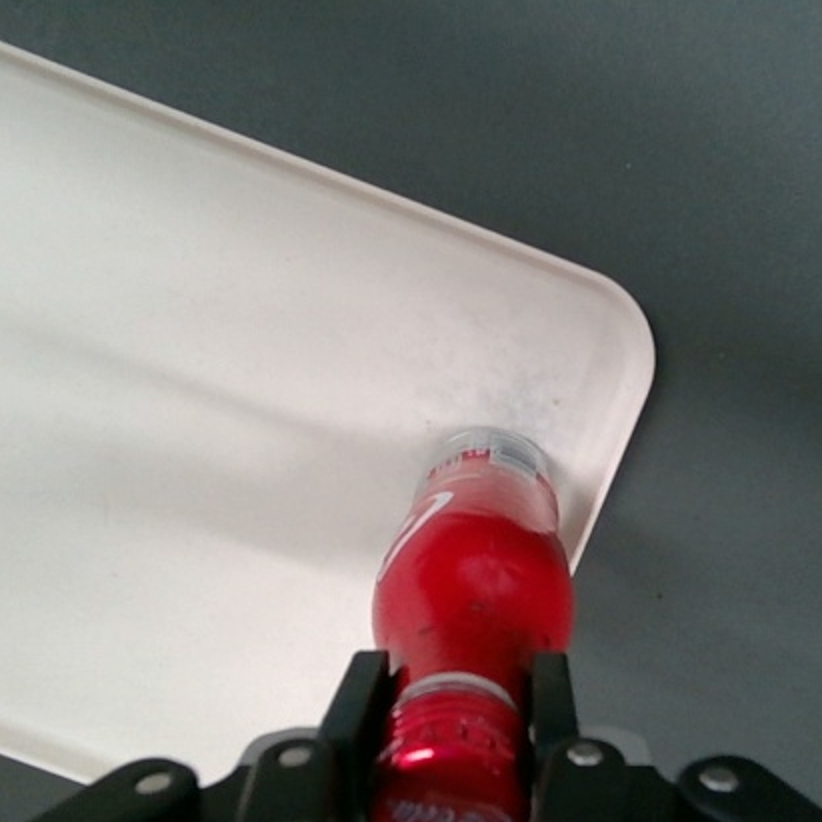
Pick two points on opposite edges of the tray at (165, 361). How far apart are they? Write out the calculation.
True span ≈ 26.8 cm
Opposite edges: (27, 760), (264, 147)
Span in pixels = √((264 - 27)² + (760 - 147)²) = 657 px
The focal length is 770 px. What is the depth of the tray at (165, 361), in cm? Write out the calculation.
Distance = focal length × true span / span in pixels = 770 × 26.8 / 657 = 31.4 cm
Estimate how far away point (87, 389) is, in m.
0.297
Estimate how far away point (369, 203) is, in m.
0.287
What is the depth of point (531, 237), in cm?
29.0
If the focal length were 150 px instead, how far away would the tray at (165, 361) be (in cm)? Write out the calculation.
Distance = focal length × true span / span in pixels = 150 × 26.8 / 657 = 6.1 cm
